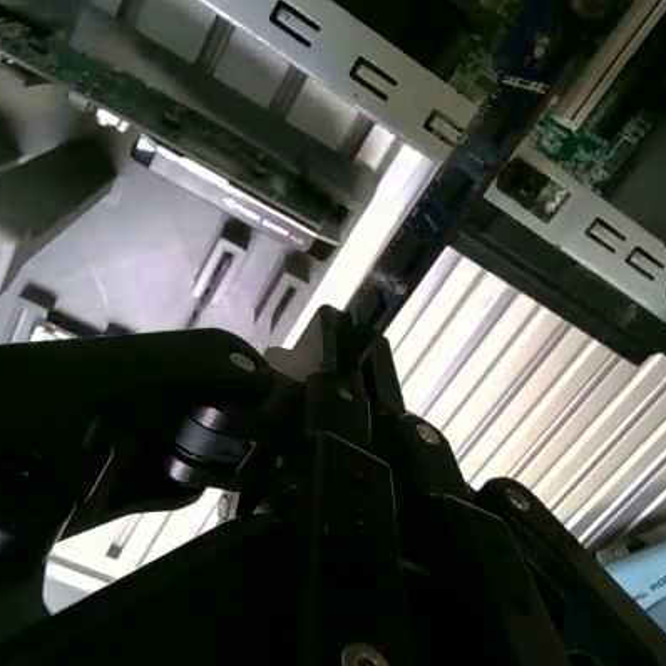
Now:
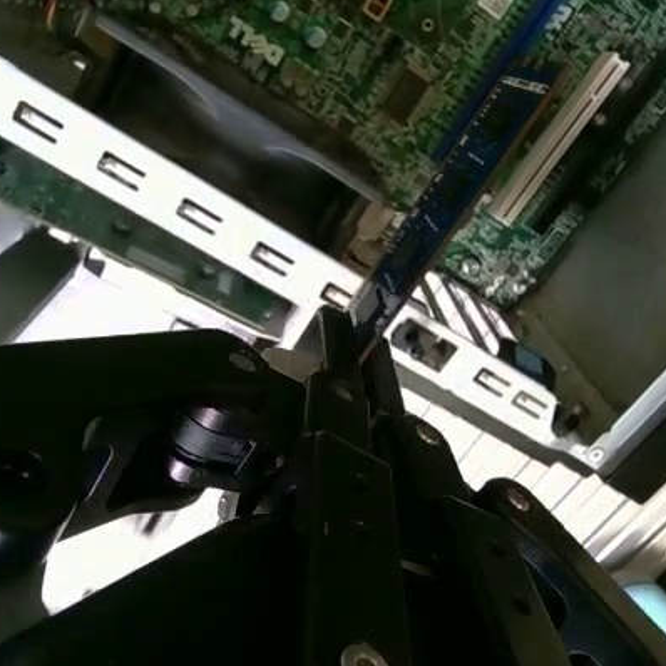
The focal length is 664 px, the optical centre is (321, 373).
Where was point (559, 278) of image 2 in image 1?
[629, 187]
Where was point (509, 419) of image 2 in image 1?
[621, 282]
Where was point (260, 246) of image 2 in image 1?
[360, 63]
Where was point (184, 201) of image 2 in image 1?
[279, 4]
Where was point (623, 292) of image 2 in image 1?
out of view
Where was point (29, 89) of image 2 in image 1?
out of view
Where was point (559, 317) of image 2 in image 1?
hidden
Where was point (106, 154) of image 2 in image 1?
out of view
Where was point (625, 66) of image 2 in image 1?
out of view
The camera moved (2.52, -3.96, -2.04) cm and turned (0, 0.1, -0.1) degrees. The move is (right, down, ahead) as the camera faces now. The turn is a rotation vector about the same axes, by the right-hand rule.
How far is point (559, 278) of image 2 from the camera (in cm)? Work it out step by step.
Same point in image 1: (629, 187)
Lens distortion: small
Without the rotation = (629, 187) rotated by (0, -0.1, 0.1) degrees = (628, 188)
Shift in y = 188 - 278 = -90 px
Pixels from centre = 188 - 373 = -185 px
Depth = (focal length · move down - pixels from centre · move ahead) / shift = (664 · (-3.96) - (-185) · (-2.04)) / (-90) = (-2629.44 - 377.4) / (-90) = -3006.84 / (-90) = 33.4 cm
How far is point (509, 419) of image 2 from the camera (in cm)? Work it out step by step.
Same point in image 1: (621, 282)
Lens distortion: small
Without the rotation = (621, 282) rotated by (0, -0.1, 0.1) degrees = (620, 283)
Shift in y = 283 - 419 = -136 px
Pixels from centre = 283 - 373 = -90 px
Depth = (focal length · move down - pixels from centre · move ahead) / shift = (664 · (-3.96) - (-90) · (-2.04)) / (-136) = (-2629.44 - 183.6) / (-136) = -2813.04 / (-136) = 20.7 cm
